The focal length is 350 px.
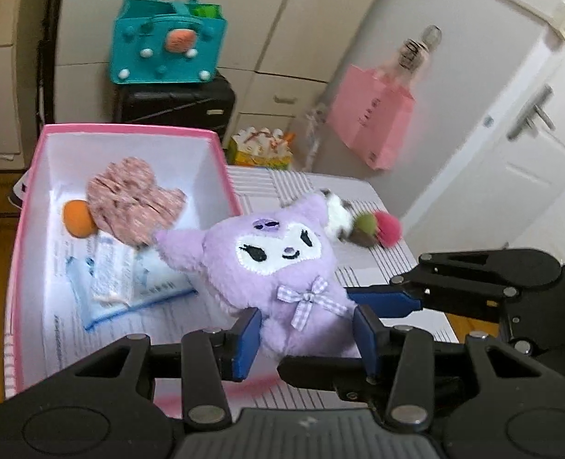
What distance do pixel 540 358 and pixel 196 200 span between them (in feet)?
1.312

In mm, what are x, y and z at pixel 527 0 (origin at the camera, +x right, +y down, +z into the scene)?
(619, -601, 569)

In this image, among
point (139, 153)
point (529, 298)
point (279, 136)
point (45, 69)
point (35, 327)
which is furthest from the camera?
point (279, 136)

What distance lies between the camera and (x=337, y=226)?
44.6 cm

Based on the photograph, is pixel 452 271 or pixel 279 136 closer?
pixel 452 271

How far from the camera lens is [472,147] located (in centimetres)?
84.7

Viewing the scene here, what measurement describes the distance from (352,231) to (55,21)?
0.969 metres

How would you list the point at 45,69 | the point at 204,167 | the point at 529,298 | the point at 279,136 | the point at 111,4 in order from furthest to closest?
the point at 279,136
the point at 45,69
the point at 111,4
the point at 204,167
the point at 529,298

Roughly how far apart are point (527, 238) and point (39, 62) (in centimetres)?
226.4

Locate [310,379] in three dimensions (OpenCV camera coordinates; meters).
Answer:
(0.010, 0.057, 0.123)

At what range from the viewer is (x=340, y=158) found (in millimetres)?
1282

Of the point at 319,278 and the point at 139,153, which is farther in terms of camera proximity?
the point at 139,153

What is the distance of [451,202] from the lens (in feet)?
3.434

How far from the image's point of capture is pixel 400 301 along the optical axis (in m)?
0.170

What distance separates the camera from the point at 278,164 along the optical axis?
1.382 metres

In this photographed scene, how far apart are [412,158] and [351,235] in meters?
0.614

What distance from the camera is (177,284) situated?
343 millimetres

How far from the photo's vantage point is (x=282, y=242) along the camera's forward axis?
0.537ft

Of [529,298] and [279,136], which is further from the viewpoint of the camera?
[279,136]

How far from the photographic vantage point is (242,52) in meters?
1.036

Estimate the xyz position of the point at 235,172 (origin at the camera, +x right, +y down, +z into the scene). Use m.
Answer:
(-0.071, -0.086, 0.517)

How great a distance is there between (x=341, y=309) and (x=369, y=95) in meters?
1.041

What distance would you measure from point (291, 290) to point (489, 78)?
2.959 feet
